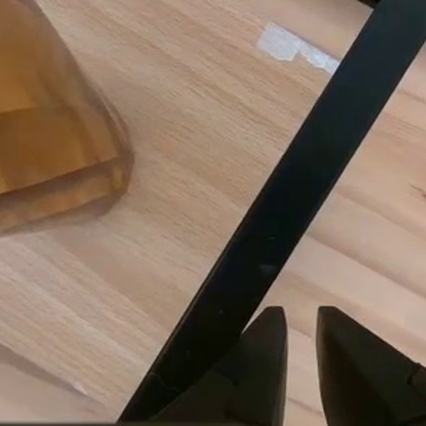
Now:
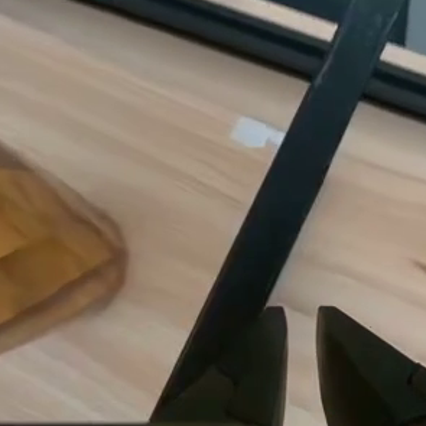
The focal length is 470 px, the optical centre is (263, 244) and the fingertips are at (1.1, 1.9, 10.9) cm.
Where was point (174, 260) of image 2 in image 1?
[180, 169]
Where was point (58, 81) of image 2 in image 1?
out of view
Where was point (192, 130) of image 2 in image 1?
[217, 30]
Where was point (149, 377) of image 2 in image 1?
[146, 290]
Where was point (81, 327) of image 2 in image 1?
[77, 229]
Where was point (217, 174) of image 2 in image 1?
[237, 81]
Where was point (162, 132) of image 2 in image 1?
[183, 28]
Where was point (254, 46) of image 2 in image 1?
out of view
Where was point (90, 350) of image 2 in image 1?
[84, 255]
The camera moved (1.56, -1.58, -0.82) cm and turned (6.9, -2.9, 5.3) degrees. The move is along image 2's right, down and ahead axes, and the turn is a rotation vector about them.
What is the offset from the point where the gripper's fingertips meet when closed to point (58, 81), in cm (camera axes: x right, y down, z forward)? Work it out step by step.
In image 1: out of view, so can't triangulate
Depth ≈ 25.4 cm
Right of the camera ≈ -11.2 cm
Down from the camera ≈ -8.9 cm
Offset = (right, down, depth) - fingertips = (-11.2, -8.9, 25.4) - (1.1, 1.9, 10.9) = (-12.3, -10.8, 14.5) cm
Between the fingers? no
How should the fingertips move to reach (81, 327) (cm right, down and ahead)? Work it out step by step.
In image 1: (77, 229)
Lens distortion: small
With the camera's turn undone = (77, 229) rotated by (-6.9, 2.9, -5.3) degrees = (105, 301)
Shift in y = 301 - 327 = -26 px
Pixels from centre = 301 - 244 = 57 px
Depth = (focal length * move down - pixels from centre * move ahead) / shift = (470 * (-1.58) - 57 * (-0.82)) / (-26) = (-742.6 - (-46.74)) / (-26) = -695.86 / (-26) = 26.8 cm
Right of the camera = (x - centre x) * depth / focal length = (81 - 263) * 26.8 / 470 = -10.4 cm
Down from the camera = (y - centre y) * depth / focal length = (327 - 244) * 26.8 / 470 = 4.7 cm
Offset = (right, down, depth) - fingertips = (-10.4, 4.7, 26.8) - (1.1, 1.9, 10.9) = (-11.5, 2.8, 15.9) cm
Between the fingers? no
